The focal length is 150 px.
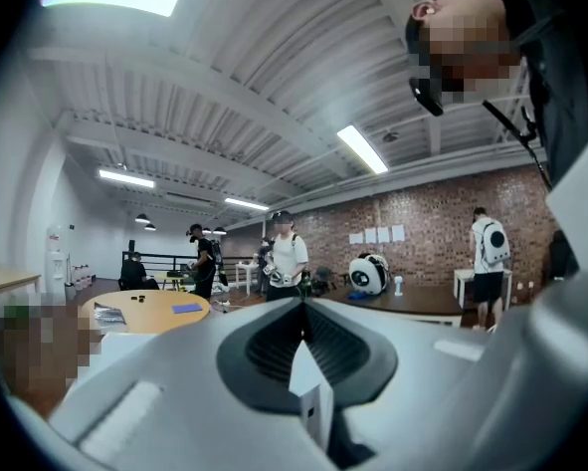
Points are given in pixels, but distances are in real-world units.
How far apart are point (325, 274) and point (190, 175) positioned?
386.0 centimetres

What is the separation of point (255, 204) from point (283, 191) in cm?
76.9

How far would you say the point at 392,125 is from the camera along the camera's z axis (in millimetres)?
1206

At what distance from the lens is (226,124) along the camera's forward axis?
1.68 m

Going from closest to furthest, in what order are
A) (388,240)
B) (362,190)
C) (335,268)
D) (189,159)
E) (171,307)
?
(171,307) < (189,159) < (388,240) < (362,190) < (335,268)

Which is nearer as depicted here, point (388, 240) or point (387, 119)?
point (387, 119)

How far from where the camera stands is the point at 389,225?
2.50m

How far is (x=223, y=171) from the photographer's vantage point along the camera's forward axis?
2.43m

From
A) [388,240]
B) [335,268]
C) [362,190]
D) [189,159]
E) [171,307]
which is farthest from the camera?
[335,268]

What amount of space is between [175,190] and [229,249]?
8.192 feet

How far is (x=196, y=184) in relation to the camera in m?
3.48

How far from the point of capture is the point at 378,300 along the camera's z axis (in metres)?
1.10

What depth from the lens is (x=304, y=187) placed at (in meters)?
3.88

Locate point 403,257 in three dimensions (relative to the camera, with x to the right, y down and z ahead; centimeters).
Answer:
(191.6, 40.9, 228.3)

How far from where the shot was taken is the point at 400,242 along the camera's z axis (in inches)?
92.07

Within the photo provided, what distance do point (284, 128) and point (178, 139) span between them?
5.889 ft

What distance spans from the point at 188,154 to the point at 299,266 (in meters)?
2.47

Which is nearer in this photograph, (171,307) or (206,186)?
(171,307)

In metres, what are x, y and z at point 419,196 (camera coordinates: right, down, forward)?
(2.214, -0.659, 2.128)

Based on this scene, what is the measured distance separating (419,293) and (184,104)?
3.25m

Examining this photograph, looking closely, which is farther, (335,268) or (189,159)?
(335,268)

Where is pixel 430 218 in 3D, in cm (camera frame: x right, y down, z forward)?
(230.0, -25.4, 199.5)

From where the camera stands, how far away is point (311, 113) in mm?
1534
